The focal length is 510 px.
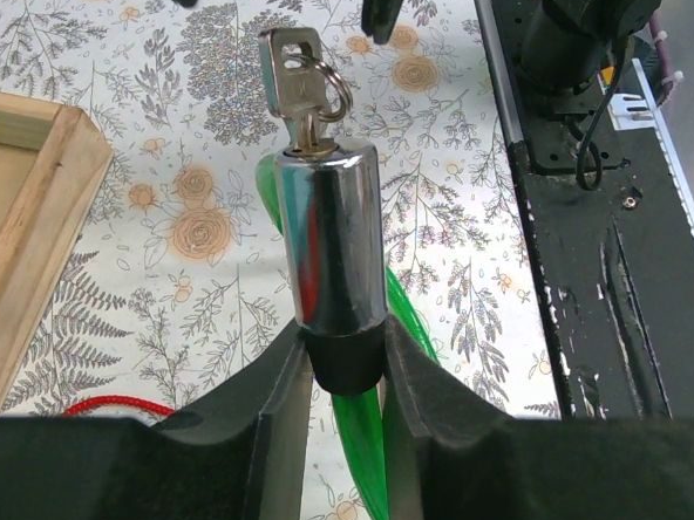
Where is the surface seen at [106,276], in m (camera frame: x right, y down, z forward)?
(-0.167, 0.012, 0.351)

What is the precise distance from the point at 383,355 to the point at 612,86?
0.33m

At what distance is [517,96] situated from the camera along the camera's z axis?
1.324 feet

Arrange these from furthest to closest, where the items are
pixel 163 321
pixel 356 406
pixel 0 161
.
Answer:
pixel 0 161
pixel 163 321
pixel 356 406

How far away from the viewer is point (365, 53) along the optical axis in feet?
1.41

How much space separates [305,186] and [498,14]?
41.8cm

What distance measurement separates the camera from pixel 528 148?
1.274 feet

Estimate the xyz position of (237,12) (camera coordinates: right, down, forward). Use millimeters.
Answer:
(-97, -220, 447)

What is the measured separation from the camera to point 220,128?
0.40 m

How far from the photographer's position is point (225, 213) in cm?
37.0

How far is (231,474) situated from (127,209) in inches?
14.07

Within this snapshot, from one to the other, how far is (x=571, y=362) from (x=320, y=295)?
0.907 feet

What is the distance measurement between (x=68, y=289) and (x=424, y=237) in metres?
0.25

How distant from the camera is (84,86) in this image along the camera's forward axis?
0.41m

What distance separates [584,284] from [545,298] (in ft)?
0.10

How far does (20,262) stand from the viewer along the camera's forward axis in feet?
1.01

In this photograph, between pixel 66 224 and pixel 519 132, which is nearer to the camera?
pixel 66 224

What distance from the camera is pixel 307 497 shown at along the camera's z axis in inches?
11.79

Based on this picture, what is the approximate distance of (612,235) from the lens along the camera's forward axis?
0.36 metres

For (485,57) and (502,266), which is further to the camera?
(485,57)

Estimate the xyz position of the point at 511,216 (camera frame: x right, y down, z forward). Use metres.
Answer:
(0.122, -0.033, 0.372)

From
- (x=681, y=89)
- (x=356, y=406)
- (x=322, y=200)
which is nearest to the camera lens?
(x=322, y=200)

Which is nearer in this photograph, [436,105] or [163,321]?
[163,321]
